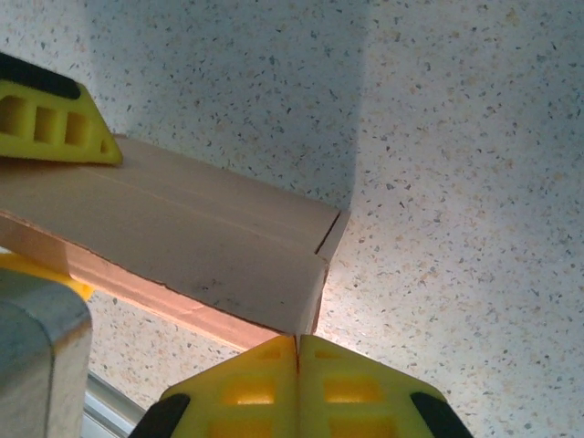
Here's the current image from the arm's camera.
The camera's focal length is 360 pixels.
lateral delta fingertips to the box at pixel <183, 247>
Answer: For the box at pixel <183, 247>: 3.3 cm left.
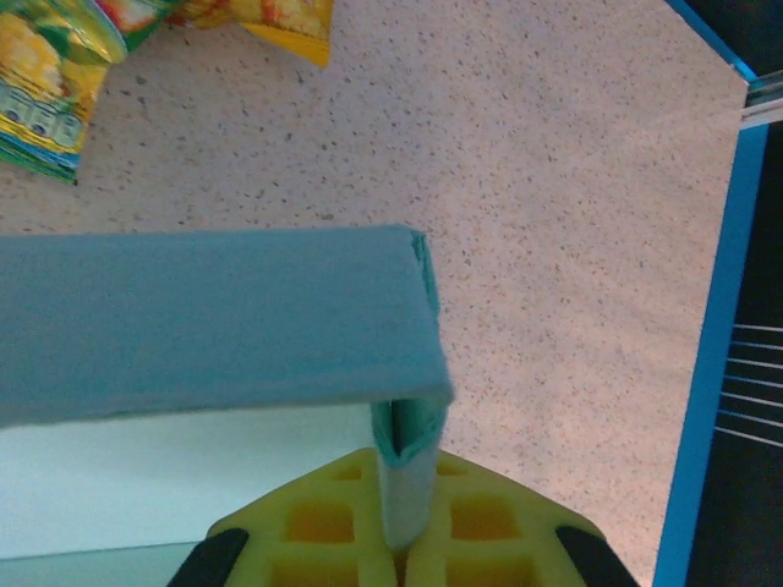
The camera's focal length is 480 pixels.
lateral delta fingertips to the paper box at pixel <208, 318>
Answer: For the paper box at pixel <208, 318>: 2.2 cm left.
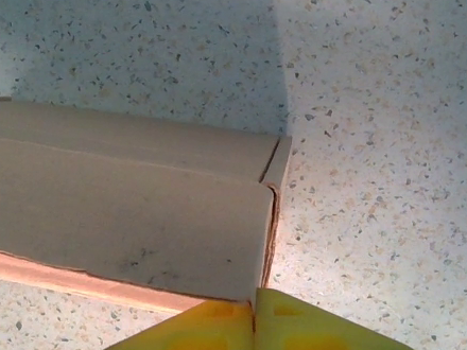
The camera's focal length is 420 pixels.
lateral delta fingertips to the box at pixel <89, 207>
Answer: For the box at pixel <89, 207>: 4.1 cm left.
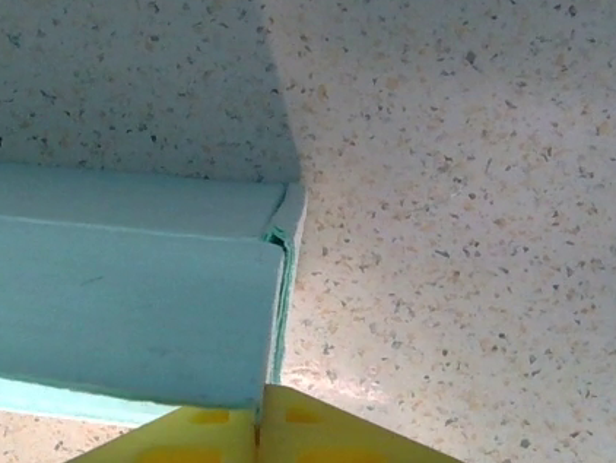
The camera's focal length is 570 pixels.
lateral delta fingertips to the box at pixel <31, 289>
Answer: For the box at pixel <31, 289>: 4.1 cm left.
